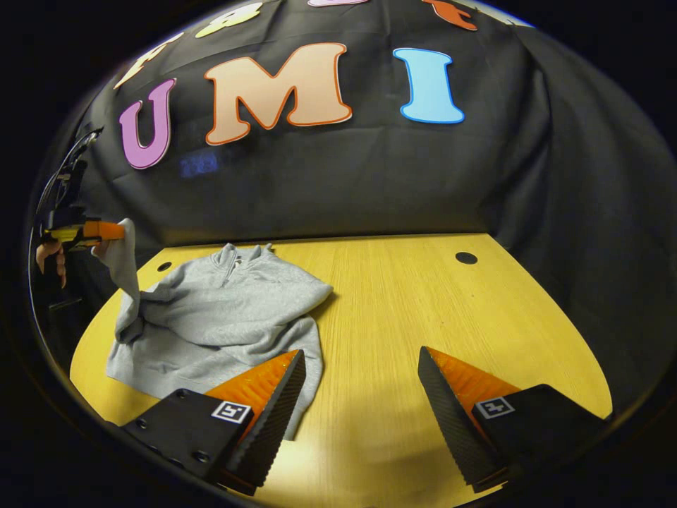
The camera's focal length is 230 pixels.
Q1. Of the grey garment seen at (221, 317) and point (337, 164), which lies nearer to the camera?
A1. The grey garment seen at (221, 317) is closer.

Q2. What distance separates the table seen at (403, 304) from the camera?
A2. I'd estimate 37.6 centimetres.

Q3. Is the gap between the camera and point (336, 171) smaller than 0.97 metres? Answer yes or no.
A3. yes

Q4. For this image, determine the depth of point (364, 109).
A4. That's 44.1 centimetres.

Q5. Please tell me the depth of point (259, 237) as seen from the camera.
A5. Its depth is about 63.7 centimetres.

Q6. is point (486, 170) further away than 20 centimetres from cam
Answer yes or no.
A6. yes

